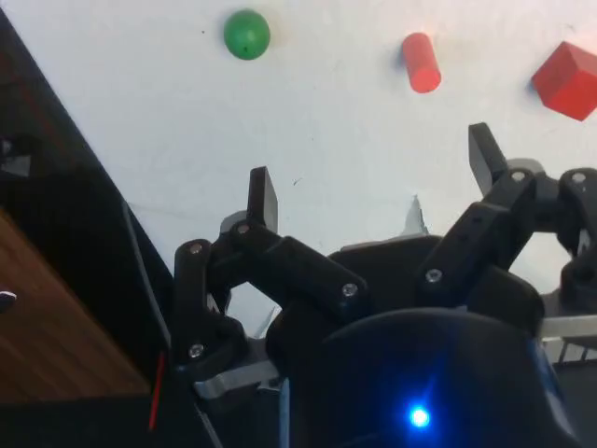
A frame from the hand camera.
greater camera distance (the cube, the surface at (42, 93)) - The surface at (42, 93)
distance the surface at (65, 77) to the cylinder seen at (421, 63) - 14 inches
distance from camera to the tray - Tray not visible
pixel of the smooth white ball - Not in frame
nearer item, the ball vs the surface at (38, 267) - The ball
